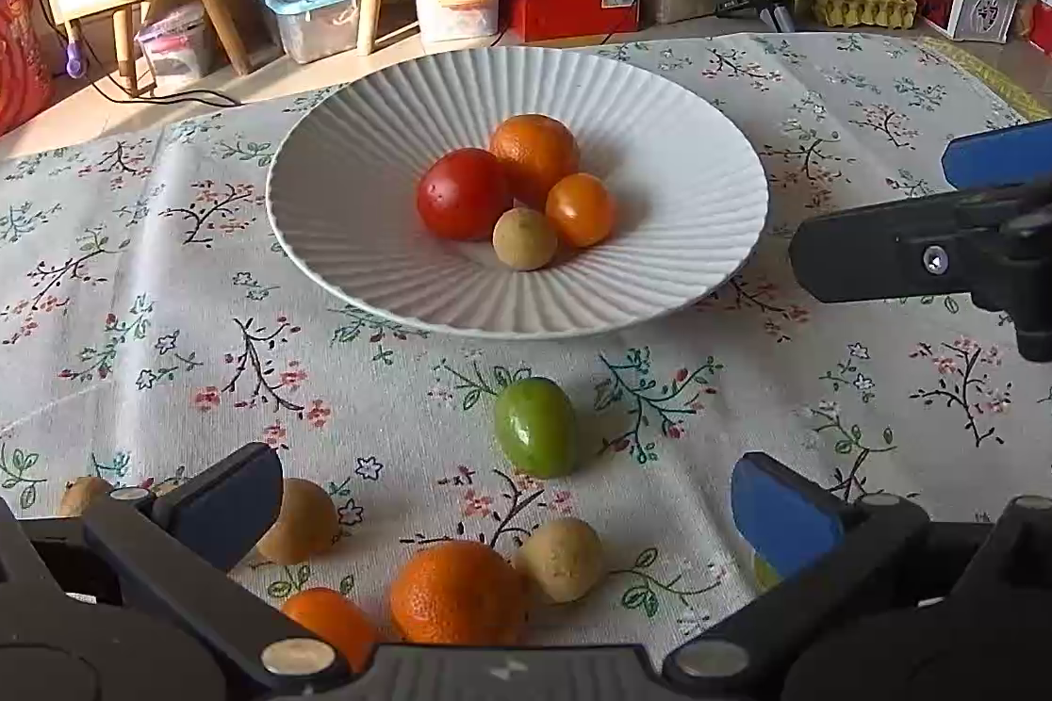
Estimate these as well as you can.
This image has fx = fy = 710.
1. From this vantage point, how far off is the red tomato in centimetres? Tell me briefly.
Depth: 28.0 centimeters.
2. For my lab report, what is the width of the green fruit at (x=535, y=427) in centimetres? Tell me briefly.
Just about 2.6 centimeters.
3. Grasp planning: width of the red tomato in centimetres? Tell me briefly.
The red tomato: about 3.9 centimeters.
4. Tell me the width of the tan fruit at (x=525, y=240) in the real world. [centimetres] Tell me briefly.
2.4 centimeters, roughly.
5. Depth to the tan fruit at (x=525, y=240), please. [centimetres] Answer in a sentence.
I'd estimate 27.2 centimeters.
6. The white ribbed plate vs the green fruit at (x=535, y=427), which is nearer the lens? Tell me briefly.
the green fruit
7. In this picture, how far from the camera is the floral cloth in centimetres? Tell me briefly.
Approximately 27.5 centimeters.
